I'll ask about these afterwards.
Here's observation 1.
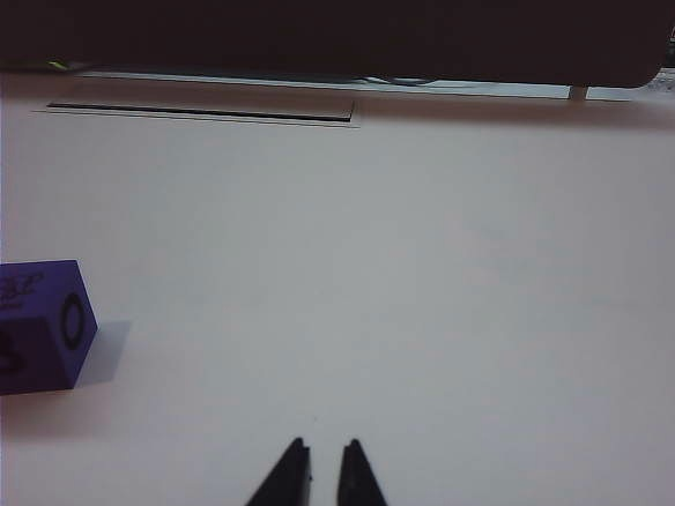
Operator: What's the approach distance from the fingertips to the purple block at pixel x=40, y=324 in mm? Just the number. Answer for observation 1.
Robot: 133
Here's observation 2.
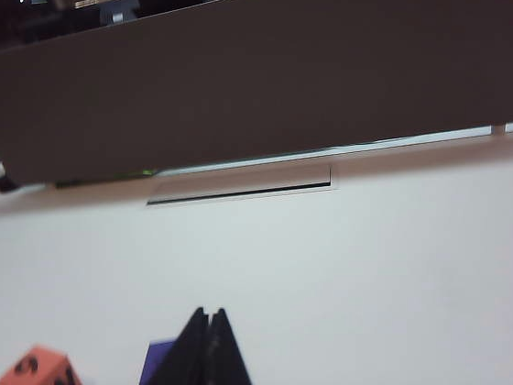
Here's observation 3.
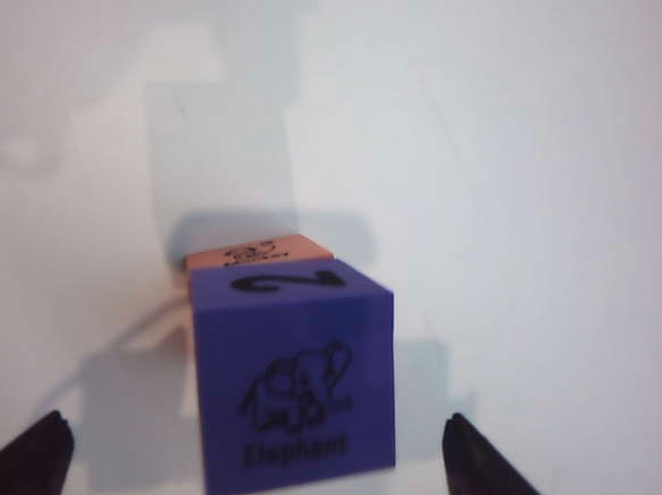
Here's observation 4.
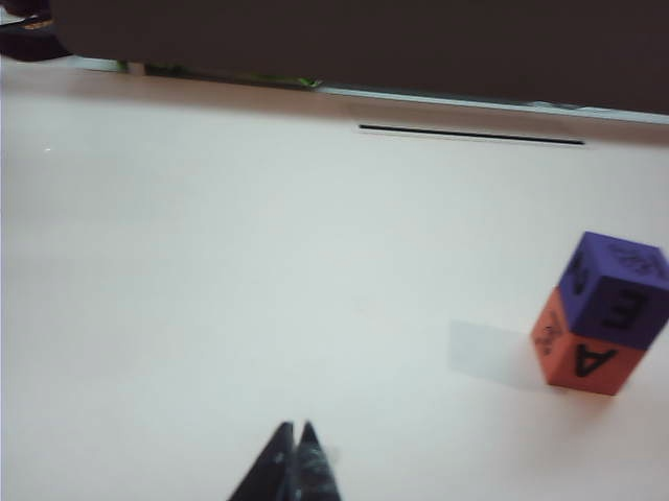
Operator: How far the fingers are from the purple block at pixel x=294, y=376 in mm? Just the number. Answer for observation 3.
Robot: 29
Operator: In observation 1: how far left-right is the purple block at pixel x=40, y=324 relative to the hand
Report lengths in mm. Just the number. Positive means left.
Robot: 154
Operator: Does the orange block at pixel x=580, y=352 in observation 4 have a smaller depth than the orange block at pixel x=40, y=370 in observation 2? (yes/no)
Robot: Yes
